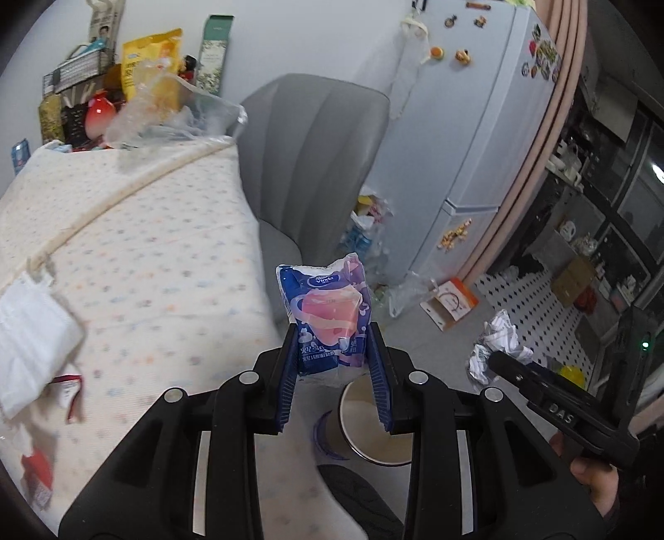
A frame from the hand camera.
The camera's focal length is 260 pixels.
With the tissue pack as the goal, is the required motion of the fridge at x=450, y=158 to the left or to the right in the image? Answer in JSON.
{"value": "left"}

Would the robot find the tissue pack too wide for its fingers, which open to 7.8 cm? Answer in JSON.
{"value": false}

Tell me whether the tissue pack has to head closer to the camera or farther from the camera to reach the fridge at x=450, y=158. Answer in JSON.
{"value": "farther"}

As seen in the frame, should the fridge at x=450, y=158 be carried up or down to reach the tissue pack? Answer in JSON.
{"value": "down"}

